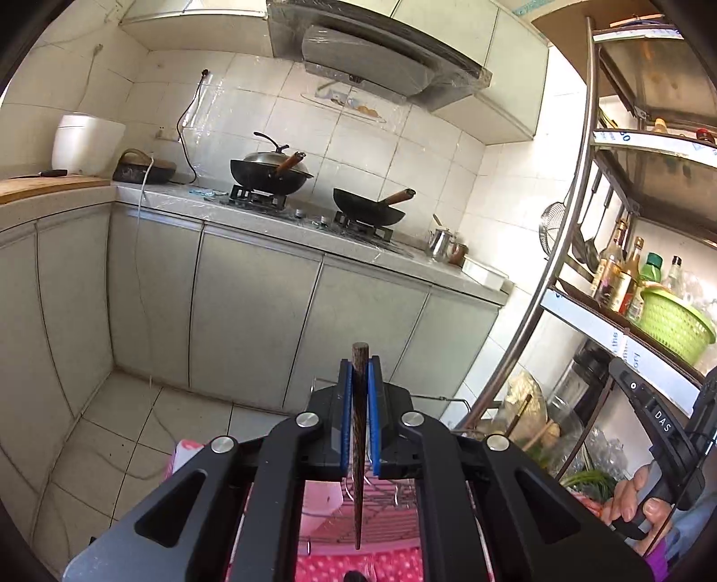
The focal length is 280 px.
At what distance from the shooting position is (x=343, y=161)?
1266mm

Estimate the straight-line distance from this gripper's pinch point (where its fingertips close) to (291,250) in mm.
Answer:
740

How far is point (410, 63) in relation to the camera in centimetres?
82.4

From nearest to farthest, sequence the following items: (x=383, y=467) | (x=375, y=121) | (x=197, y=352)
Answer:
(x=383, y=467)
(x=197, y=352)
(x=375, y=121)

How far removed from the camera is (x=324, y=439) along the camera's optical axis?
0.250 feet

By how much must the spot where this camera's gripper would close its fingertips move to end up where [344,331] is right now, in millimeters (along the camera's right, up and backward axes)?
(-52, -92, -834)

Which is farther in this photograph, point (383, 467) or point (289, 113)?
point (289, 113)

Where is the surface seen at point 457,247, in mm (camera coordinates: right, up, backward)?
(454, 220, -1208)

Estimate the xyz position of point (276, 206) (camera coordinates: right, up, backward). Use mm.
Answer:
(-332, 356, -1028)

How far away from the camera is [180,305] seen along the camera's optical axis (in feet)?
2.62

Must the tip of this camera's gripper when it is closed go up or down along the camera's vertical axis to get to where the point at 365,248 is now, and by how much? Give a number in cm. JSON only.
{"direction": "up", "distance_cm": 18.1}

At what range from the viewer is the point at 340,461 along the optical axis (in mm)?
68

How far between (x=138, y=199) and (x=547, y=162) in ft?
5.21

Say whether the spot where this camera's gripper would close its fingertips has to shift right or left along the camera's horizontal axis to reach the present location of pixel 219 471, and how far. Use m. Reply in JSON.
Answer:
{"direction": "left", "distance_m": 0.037}

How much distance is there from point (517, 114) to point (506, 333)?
1013 millimetres

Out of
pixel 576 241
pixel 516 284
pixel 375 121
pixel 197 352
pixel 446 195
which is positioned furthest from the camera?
pixel 446 195

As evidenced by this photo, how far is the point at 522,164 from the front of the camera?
1069 mm

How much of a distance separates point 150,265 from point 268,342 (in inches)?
19.65

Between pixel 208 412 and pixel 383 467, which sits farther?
pixel 208 412

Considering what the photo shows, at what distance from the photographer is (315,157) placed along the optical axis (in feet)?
4.03

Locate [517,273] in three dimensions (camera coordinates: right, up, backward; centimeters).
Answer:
(67.7, 9.5, -104.2)

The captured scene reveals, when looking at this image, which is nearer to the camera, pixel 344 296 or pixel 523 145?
pixel 344 296

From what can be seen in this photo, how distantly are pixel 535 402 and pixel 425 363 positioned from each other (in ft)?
2.10

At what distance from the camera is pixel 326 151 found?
1.23 meters

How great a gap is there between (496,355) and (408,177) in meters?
0.99

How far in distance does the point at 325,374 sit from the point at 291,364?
134mm

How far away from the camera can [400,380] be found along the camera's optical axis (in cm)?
111.1
